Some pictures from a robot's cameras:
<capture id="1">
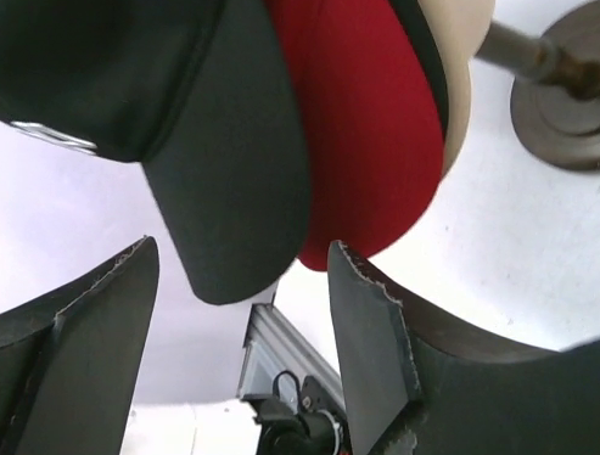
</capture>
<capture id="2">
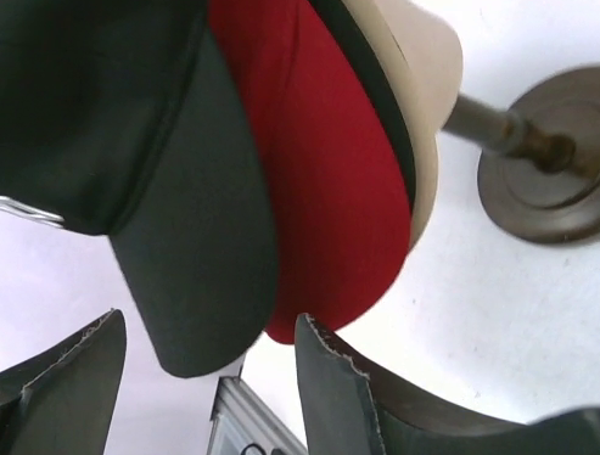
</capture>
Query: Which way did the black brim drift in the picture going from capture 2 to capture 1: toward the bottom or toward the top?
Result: toward the top
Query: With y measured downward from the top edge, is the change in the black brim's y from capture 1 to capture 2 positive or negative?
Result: positive
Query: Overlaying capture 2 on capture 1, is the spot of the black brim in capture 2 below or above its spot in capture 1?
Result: below
